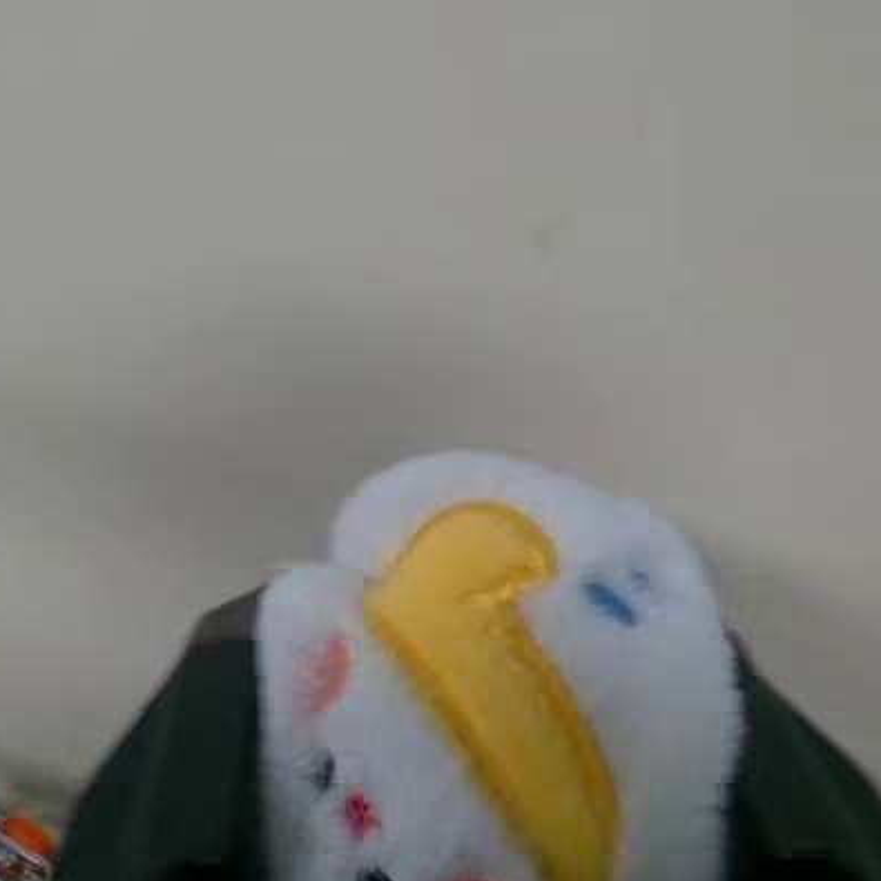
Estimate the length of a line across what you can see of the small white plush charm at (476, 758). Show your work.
True span ≈ 3.6 cm
Opposite edges: (262, 758), (734, 758)
Apparent span = 734 - 262 = 472 px
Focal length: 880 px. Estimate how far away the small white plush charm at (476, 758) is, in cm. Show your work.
Depth = focal length · true span / apparent span = 880 · 3.6 / 472 = 6.7 cm
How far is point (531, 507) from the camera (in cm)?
7.7
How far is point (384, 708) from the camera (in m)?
0.067
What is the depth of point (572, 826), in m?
0.062
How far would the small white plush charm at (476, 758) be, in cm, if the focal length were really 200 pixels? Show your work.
Depth = focal length · true span / apparent span = 200 · 3.6 / 472 = 1.5 cm
